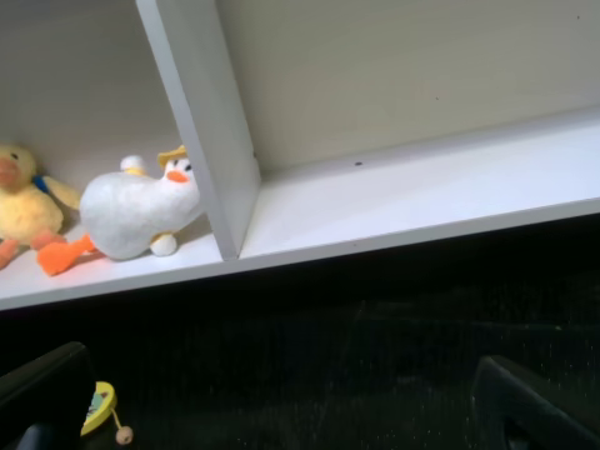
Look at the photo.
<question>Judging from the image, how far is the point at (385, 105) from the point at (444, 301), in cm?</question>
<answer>23</answer>
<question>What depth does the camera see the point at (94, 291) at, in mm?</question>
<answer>333</answer>
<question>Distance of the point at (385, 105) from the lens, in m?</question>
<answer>0.46</answer>
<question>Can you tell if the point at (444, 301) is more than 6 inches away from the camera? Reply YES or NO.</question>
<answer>YES.</answer>
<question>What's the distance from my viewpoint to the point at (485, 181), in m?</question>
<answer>0.35</answer>
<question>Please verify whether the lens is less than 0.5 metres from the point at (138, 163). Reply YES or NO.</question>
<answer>YES.</answer>
